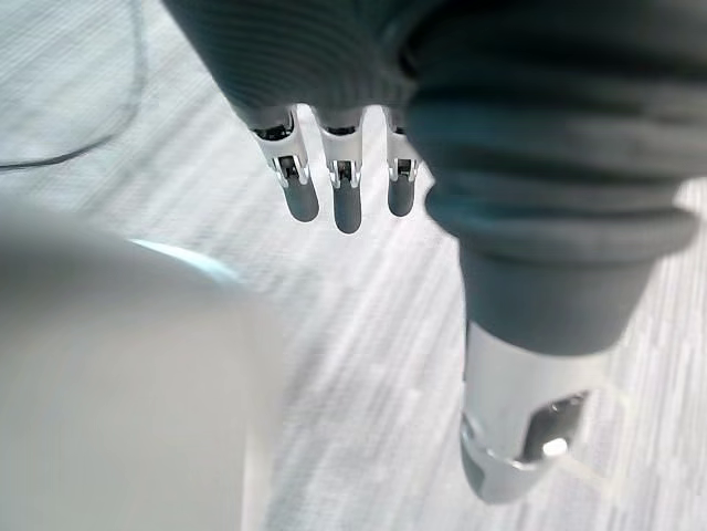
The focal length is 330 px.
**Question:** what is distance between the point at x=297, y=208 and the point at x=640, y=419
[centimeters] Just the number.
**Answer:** 141.4

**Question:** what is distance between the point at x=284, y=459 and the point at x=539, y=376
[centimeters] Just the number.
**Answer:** 53.2

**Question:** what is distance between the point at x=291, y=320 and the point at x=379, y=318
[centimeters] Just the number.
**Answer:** 16.9

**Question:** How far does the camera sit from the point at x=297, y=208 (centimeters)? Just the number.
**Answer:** 20.2

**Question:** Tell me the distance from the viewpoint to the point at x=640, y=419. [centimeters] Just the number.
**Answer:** 110.3

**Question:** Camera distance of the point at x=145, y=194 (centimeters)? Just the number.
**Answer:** 45.4

